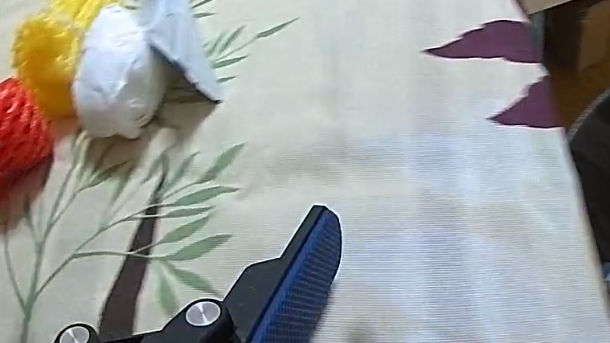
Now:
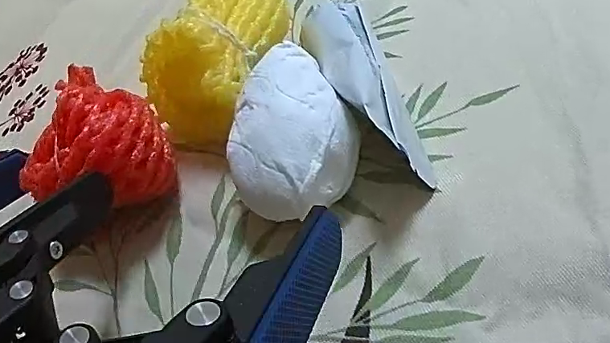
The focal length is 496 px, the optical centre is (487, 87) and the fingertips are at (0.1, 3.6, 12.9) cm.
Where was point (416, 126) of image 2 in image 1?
[212, 60]
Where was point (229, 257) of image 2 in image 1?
[79, 175]
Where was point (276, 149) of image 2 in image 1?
[97, 76]
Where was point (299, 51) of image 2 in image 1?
[120, 10]
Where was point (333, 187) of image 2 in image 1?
[138, 102]
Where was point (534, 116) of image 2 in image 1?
[306, 38]
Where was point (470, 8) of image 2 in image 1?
out of view
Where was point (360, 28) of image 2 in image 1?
out of view
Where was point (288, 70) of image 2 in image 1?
[109, 22]
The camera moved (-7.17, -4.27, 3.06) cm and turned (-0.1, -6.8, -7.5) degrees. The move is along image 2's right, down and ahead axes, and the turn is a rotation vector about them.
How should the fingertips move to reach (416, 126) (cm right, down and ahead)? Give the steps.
Match in image 1: (212, 60)
Lens distortion: too large to triangulate
Depth ≈ 18.9 cm
Right of the camera = (x - centre x) × depth / focal length = (416 - 487) × 18.9 / 496 = -2.7 cm
Down from the camera = (y - centre y) × depth / focal length = (126 - 87) × 18.9 / 496 = 1.5 cm
Offset = (right, down, depth) - fingertips = (-2.7, 1.5, 18.9) - (0.1, 3.6, 12.9) = (-2.8, -2.1, 6.0) cm
Would the fingertips close on that exact spot? no
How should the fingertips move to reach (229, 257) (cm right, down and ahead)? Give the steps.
Match in image 1: (79, 175)
Lens distortion: too large to triangulate
Depth ≈ 14.7 cm
Right of the camera ≈ -8.9 cm
Down from the camera ≈ 5.9 cm
Offset = (right, down, depth) - fingertips = (-8.9, 5.9, 14.7) - (0.1, 3.6, 12.9) = (-9.0, 2.3, 1.8) cm
Would the fingertips close on that exact spot? no
